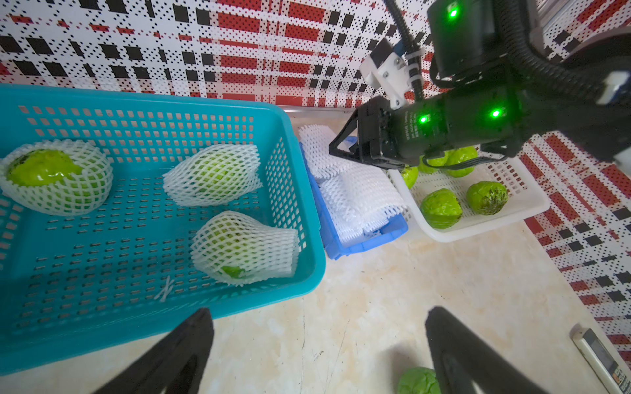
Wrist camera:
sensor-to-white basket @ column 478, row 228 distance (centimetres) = 33.9
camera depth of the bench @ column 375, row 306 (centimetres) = 34.2
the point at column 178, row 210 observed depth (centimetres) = 32.4
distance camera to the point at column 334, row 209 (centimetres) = 33.5
